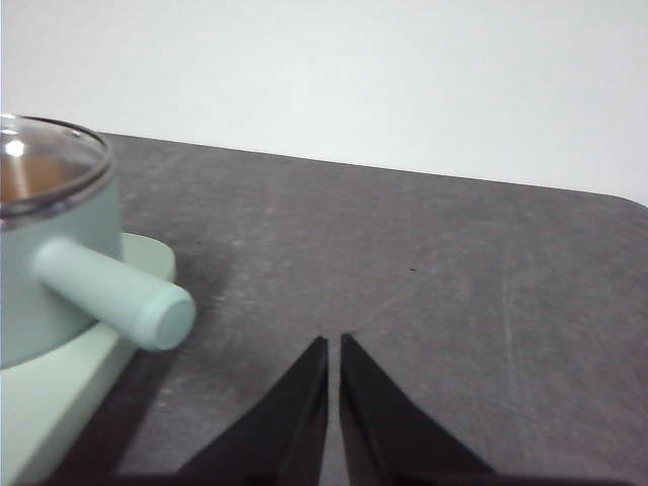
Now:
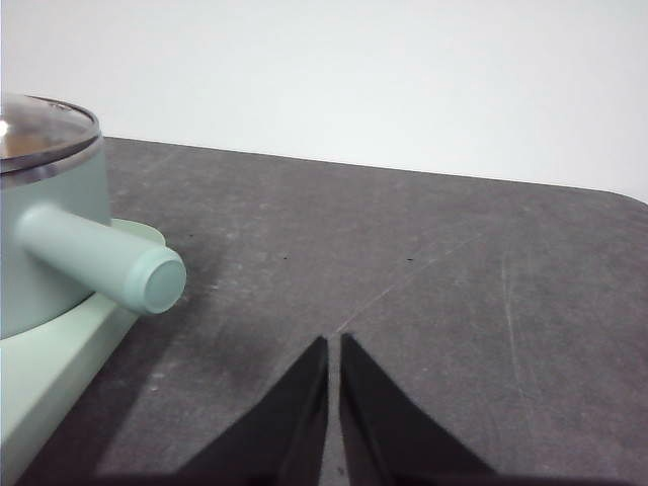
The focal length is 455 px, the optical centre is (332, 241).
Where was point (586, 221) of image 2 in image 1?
[590, 228]
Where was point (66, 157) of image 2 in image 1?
[81, 189]
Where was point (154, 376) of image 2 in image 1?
[162, 392]
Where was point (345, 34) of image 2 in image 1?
[353, 36]
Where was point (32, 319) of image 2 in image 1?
[48, 344]
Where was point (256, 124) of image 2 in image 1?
[263, 124]
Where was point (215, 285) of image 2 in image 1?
[221, 296]
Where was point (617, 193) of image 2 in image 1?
[623, 198]
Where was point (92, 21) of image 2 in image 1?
[100, 20]
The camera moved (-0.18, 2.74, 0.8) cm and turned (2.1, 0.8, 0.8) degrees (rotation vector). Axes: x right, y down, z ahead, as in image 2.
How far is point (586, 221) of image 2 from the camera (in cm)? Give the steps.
Same point in image 1: (590, 228)
Lens distortion: small
With the camera's turn undone = (590, 228) rotated by (-2.1, -0.8, -0.8) degrees = (581, 241)
Shift in y = 241 - 221 = 20 px
Pixels from centre = 241 - 241 = 0 px
Depth = (focal length · move down - pixels from centre · move ahead) / shift = (455 · 2.74 - 0 · 0.8) / 20 = (1246.7 - 0) / 20 = 1246.7 / 20 = 62.3 cm
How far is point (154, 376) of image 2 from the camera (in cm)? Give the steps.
Same point in image 1: (162, 392)
Lens distortion: small
With the camera's turn undone = (162, 392) rotated by (-2.1, -0.8, -0.8) degrees = (155, 414)
Shift in y = 414 - 376 = 38 px
Pixels from centre = 414 - 241 = 173 px
Depth = (focal length · move down - pixels from centre · move ahead) / shift = (455 · 2.74 - 173 · 0.8) / 38 = (1246.7 - 138.4) / 38 = 1108.3 / 38 = 29.2 cm
